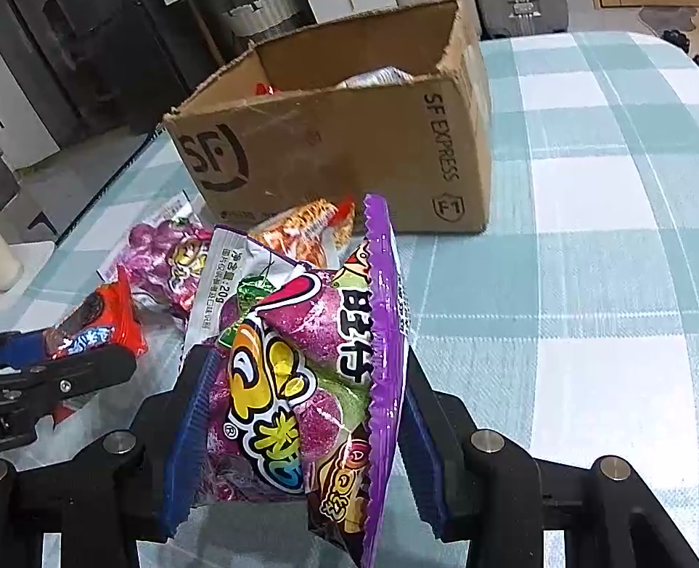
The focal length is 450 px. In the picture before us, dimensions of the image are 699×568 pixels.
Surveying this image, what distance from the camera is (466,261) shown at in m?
0.263

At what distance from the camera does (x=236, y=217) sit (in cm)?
34.0

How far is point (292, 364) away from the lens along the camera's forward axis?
0.102 m

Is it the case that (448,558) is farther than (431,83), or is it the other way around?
(431,83)

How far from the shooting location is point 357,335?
10.0 centimetres

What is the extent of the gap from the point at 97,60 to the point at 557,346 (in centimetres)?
279.8

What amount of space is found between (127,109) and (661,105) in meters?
2.776

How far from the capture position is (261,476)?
0.331 feet

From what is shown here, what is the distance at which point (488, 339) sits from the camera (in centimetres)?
22.2

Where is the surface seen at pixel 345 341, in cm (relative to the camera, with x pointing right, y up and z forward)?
(-0.1, -1.3, 9.9)

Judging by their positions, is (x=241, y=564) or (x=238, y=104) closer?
(x=241, y=564)

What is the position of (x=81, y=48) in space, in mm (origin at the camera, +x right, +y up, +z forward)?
(-1586, 1403, 2037)

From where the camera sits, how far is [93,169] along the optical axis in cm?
224.9

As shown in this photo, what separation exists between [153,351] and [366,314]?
0.235 meters

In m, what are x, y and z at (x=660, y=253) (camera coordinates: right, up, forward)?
(0.178, 0.013, 0.208)

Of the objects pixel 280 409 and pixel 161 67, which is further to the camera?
pixel 161 67

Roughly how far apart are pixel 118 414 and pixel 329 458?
222 millimetres

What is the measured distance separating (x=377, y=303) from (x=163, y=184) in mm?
459

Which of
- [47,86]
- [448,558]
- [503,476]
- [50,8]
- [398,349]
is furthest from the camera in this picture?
[47,86]

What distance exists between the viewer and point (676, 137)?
260 mm

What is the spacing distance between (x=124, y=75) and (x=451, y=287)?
2.606m

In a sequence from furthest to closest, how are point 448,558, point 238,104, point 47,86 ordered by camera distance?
point 47,86
point 238,104
point 448,558

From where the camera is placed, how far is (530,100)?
36.6 cm
